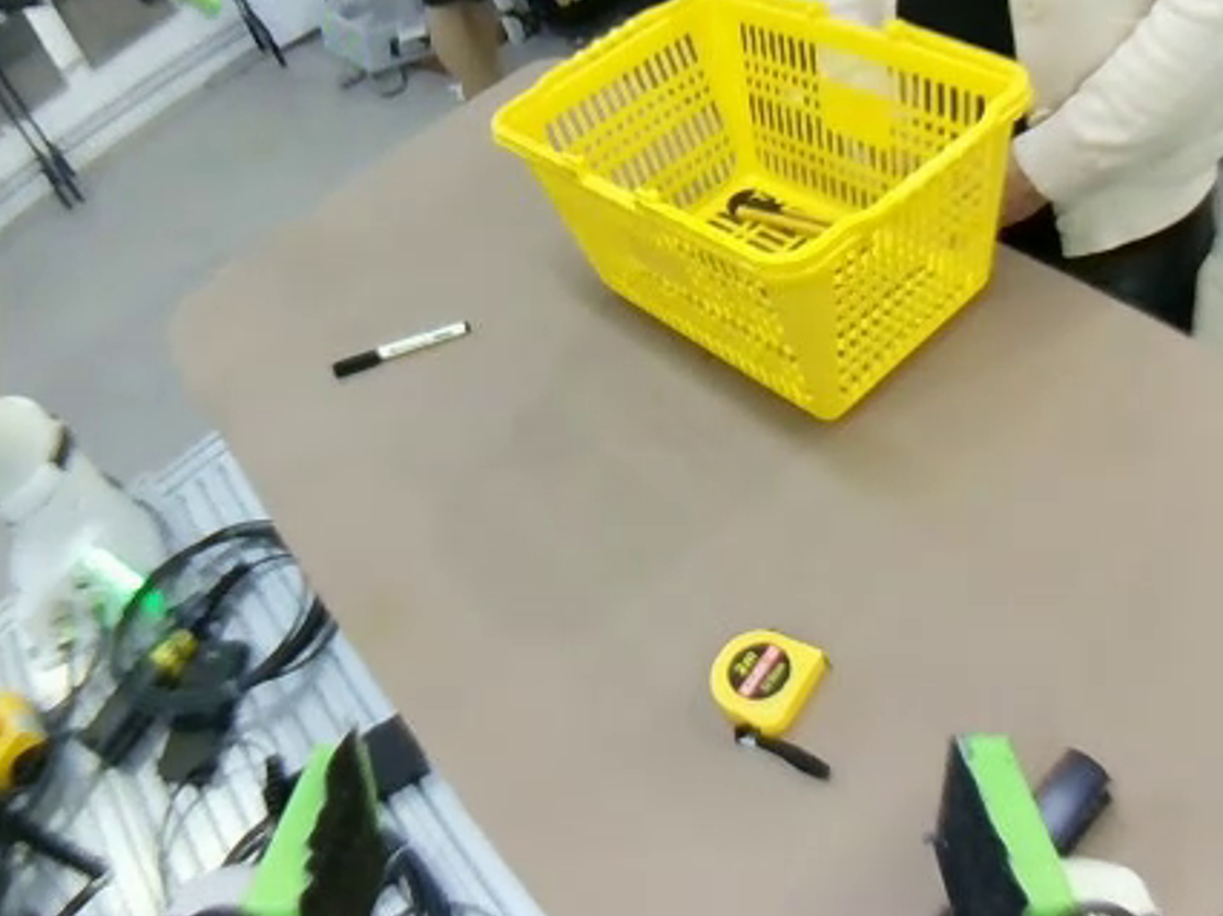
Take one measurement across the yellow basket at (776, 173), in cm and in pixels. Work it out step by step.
Actual size ≈ 27.5 cm
Opposite edges: (665, 319), (851, 25)
Size in the image = √((851 - 665)² + (319 - 25)²) = 348 px
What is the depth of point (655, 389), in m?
0.82
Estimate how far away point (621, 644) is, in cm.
67.3
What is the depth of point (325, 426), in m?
0.91
